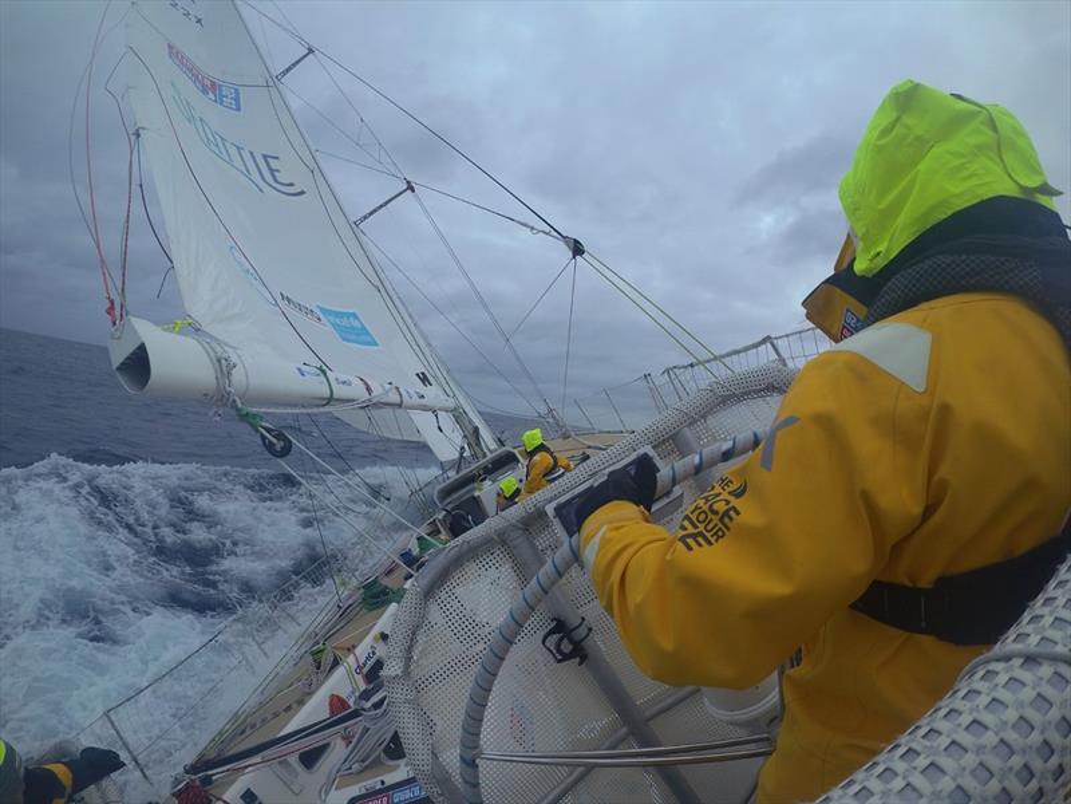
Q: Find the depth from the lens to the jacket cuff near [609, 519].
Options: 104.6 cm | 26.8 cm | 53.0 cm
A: 104.6 cm
